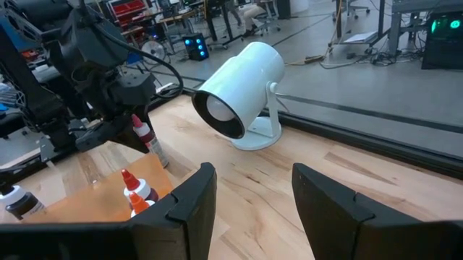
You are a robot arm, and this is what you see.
**How far is the dark bottle at (22,203) from the fingertips, broken down into sideways, up-down and forward-back?**
left by 13.0 inches / down by 6.7 inches / forward by 7.7 inches

**Which way to the red-capped food coloring bottle at (147,134) from the tool tip, left or right?**
left

**In this image, how far are the gripper's fingertips from the big white cylinder at (251,69)?**
11.6 inches

